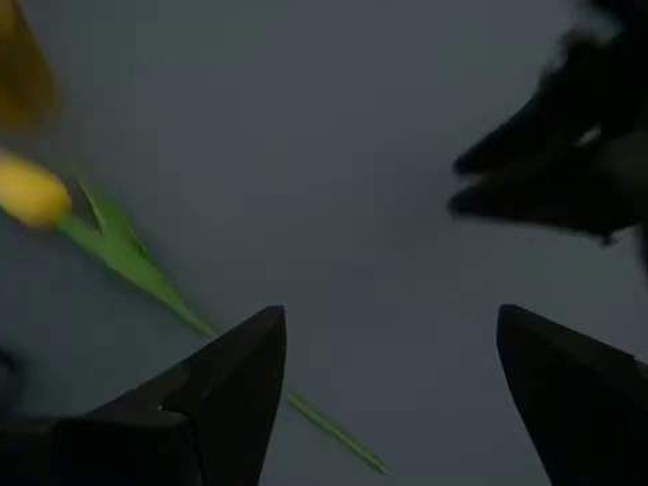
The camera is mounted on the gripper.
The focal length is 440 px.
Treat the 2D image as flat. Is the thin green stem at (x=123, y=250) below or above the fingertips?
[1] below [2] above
2
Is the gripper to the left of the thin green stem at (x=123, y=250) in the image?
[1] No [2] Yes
1
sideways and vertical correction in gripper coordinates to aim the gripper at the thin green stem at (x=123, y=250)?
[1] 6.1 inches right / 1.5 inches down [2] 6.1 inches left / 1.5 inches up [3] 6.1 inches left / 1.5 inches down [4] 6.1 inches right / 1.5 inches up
3
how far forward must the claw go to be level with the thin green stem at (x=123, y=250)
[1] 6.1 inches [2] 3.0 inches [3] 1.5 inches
1
